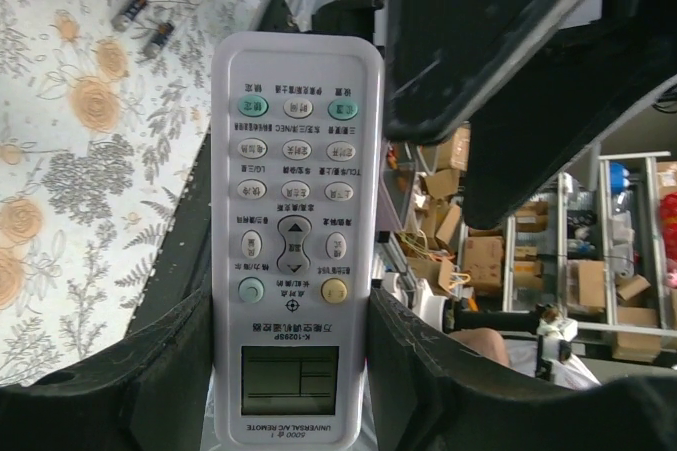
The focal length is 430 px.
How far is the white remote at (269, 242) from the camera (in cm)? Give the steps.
Physical span ≈ 4.8 cm
Edges: (212, 241), (372, 244)
Span in pixels = sqrt((372 - 212)^2 + (244 - 241)^2) = 160 px
Distance = focal length * physical span / span in pixels = 430 * 4.8 / 160 = 12.9 cm
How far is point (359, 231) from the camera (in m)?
0.128
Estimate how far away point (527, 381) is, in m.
0.074
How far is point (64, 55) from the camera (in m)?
0.304
